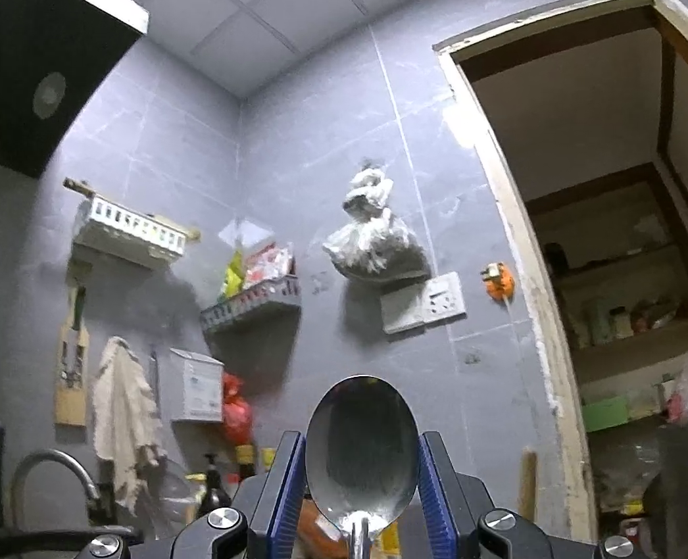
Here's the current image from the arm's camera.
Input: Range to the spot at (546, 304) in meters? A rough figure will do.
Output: Approximately 0.68 metres.
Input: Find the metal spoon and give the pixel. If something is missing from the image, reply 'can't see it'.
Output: (361, 464)
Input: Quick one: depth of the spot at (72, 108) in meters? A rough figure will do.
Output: Approximately 0.58 metres.
